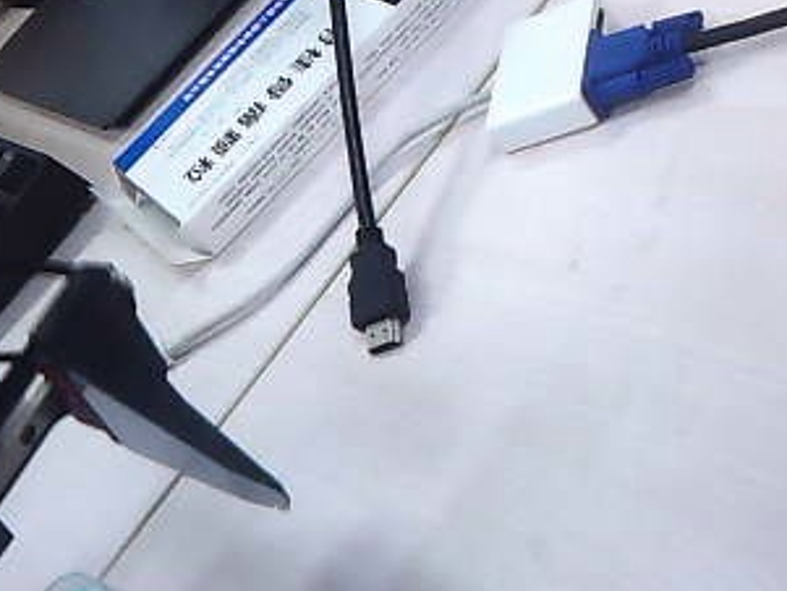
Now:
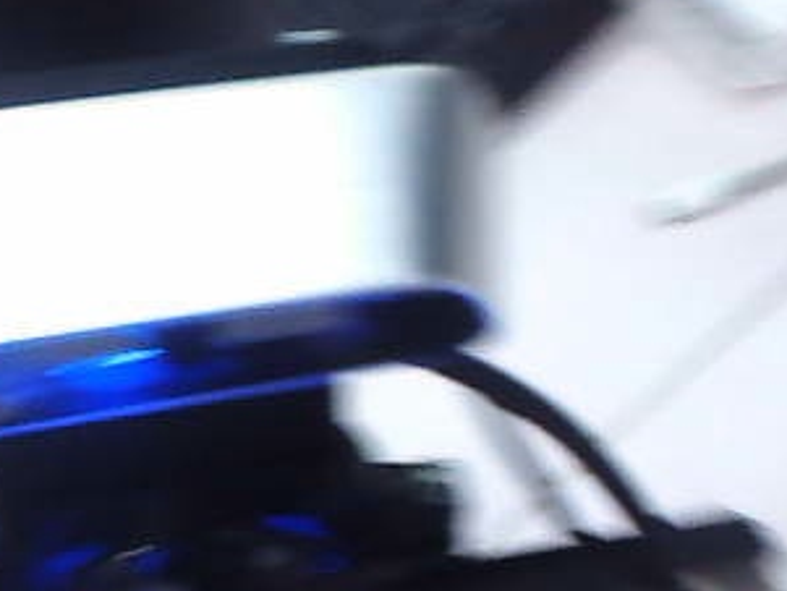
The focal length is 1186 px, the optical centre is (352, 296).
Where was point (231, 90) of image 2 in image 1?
moved
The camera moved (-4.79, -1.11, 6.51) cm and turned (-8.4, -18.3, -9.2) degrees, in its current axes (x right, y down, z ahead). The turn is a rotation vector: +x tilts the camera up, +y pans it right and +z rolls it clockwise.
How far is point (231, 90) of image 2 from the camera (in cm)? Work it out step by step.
Match in image 1: it moved, so can't triangulate
Depth ≈ 9.6 cm
